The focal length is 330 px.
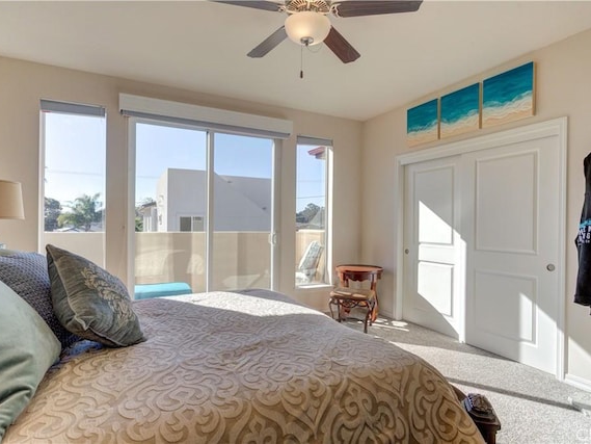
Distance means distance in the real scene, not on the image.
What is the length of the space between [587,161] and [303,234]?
9.54 feet

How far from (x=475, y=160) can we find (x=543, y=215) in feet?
2.68

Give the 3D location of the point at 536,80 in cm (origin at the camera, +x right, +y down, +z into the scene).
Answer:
(201, -118, 273)

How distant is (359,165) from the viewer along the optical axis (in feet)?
15.4

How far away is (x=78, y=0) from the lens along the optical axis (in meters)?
2.17

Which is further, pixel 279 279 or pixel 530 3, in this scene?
pixel 279 279

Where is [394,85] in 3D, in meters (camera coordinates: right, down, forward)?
(1.03, -1.42, 3.45)

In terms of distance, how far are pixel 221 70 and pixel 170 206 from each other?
151cm

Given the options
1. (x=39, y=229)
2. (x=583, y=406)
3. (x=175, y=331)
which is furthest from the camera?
(x=39, y=229)

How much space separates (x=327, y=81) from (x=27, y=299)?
9.96 ft

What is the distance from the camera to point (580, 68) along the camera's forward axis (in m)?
2.46

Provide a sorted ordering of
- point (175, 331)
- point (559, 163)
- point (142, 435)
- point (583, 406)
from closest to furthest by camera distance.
point (142, 435)
point (175, 331)
point (583, 406)
point (559, 163)

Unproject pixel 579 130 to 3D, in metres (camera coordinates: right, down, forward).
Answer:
(2.13, -0.69, 2.46)

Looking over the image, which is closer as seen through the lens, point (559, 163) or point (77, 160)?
point (559, 163)

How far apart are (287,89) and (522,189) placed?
248 centimetres

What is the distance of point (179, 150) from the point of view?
12.2ft

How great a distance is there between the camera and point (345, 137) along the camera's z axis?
4567 mm

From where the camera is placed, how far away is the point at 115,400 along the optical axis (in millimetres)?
896

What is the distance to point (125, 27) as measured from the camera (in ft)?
8.09

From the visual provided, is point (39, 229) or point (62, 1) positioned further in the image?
point (39, 229)

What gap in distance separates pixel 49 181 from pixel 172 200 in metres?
1.11

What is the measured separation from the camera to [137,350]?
1202 millimetres

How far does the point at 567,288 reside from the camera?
2.52 meters
